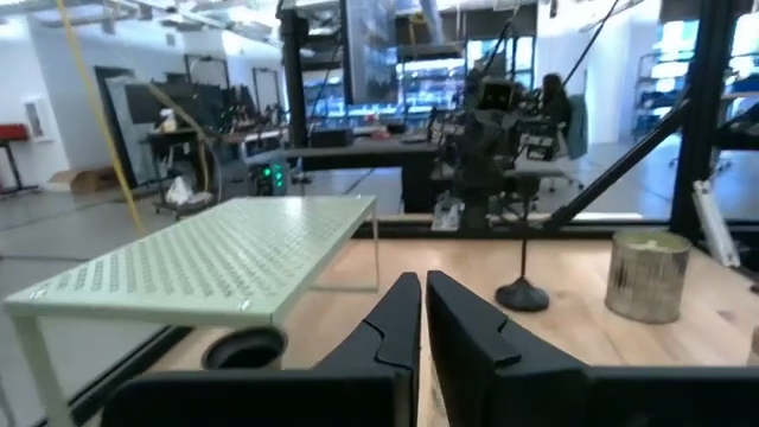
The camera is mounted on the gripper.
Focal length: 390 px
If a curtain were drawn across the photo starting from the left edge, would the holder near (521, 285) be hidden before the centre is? no
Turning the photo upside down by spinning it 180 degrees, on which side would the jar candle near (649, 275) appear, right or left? left
